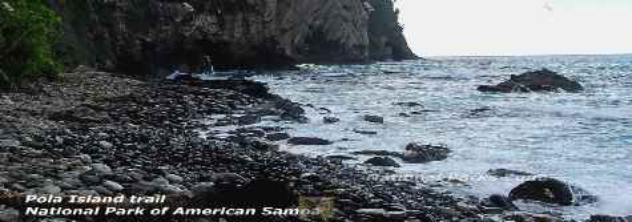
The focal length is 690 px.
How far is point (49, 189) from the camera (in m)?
6.586
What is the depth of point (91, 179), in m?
7.449
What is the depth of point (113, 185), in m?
7.289
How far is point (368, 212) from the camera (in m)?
8.250
